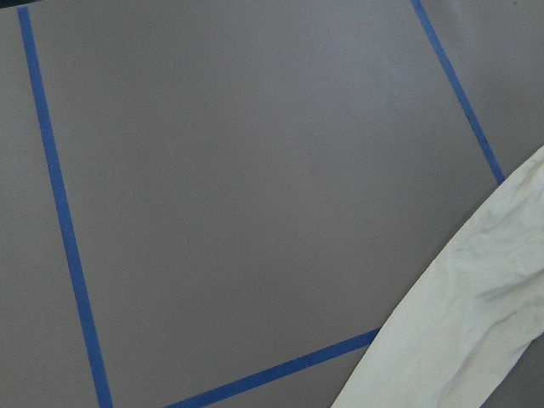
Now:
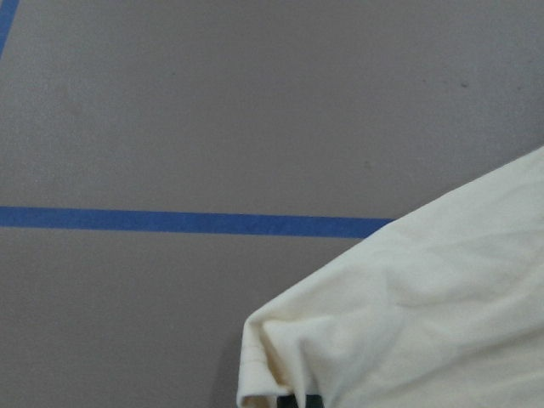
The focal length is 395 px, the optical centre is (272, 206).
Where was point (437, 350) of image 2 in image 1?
out of view
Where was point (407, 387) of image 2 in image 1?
out of view
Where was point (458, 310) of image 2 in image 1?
out of view
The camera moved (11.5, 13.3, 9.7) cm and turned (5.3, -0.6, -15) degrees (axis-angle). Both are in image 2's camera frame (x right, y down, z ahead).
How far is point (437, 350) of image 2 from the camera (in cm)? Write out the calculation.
Same point in image 1: out of view, so can't triangulate
Estimated depth: about 16.2 cm
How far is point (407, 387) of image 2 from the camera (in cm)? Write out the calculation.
Same point in image 1: out of view, so can't triangulate
Estimated depth: about 16.0 cm
